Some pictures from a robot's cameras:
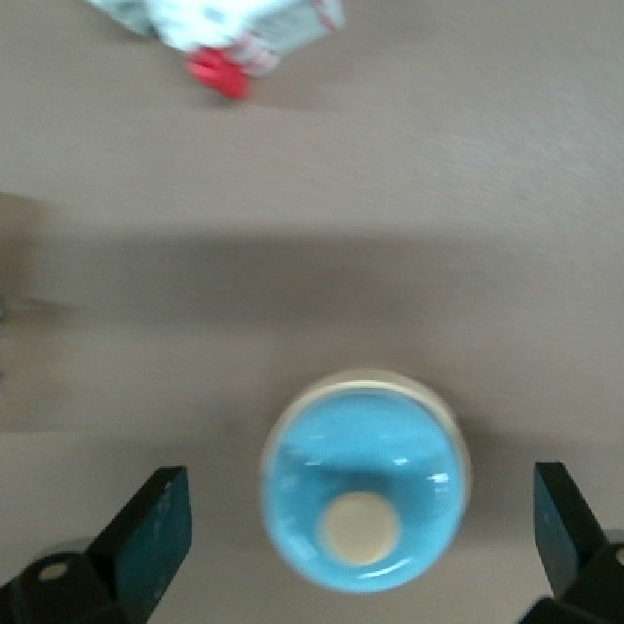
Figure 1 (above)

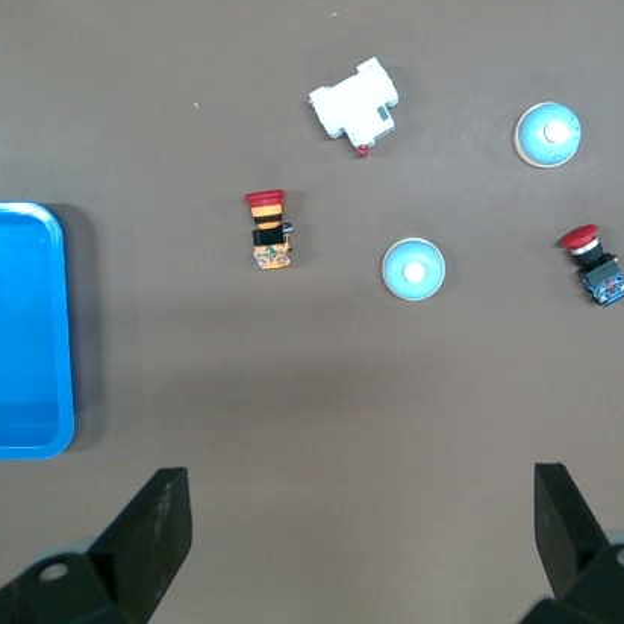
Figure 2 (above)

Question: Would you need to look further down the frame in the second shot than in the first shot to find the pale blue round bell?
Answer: no

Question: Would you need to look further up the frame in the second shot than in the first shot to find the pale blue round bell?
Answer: yes

